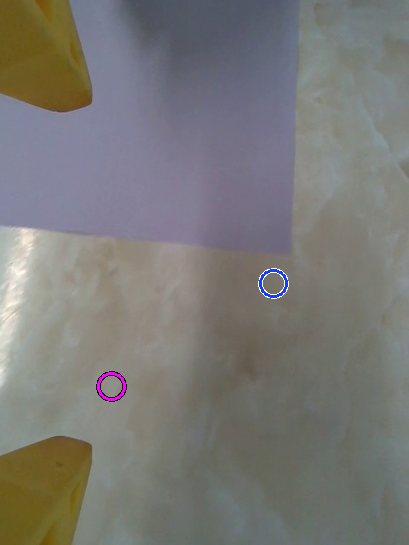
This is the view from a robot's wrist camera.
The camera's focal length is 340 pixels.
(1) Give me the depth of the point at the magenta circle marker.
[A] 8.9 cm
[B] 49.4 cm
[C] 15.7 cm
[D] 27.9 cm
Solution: C
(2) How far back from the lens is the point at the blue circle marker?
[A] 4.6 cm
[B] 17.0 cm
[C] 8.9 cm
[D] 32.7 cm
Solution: B
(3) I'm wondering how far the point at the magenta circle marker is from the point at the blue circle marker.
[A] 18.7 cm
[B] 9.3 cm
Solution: B
